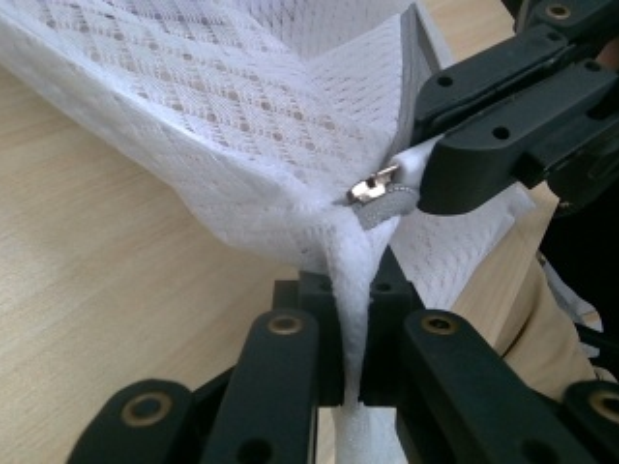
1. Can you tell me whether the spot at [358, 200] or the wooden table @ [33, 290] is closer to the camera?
That's the spot at [358, 200].
